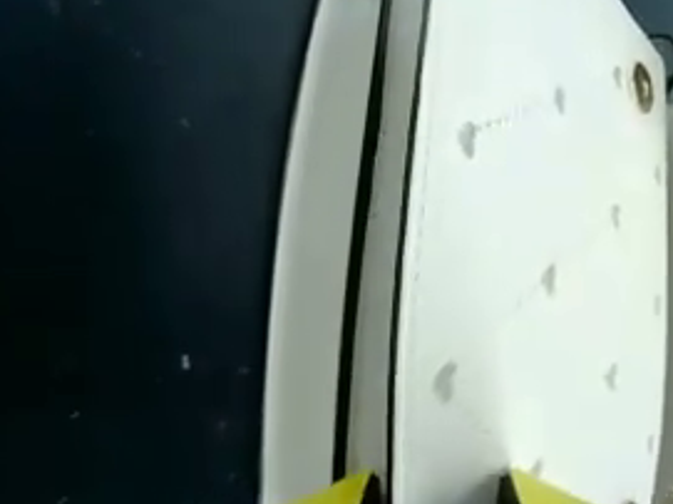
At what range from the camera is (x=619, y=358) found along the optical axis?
5.34 inches

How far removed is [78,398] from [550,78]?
0.14 meters

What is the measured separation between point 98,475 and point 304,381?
2.28 inches

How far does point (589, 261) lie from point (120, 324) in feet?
0.39

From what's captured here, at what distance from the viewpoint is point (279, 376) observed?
131mm

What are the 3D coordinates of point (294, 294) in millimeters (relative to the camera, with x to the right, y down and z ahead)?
(-11, 11, 135)

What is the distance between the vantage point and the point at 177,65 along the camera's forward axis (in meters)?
0.13

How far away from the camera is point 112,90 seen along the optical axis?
0.382 feet

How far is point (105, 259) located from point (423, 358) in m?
0.07

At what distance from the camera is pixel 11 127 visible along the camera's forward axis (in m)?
0.10

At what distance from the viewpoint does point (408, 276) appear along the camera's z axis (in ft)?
0.31

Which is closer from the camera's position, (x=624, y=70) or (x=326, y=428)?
(x=326, y=428)

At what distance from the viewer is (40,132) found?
0.11 m

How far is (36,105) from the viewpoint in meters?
0.11

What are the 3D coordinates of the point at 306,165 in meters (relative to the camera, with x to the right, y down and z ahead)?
(-0.008, -0.023, 0.140)

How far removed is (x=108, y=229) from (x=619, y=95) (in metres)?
0.15

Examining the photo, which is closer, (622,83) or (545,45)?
(545,45)

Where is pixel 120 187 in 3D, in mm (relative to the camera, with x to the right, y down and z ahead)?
(-51, -15, 117)

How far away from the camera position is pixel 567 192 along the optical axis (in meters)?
0.12

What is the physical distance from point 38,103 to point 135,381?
68 millimetres

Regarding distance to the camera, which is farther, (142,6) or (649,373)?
(649,373)
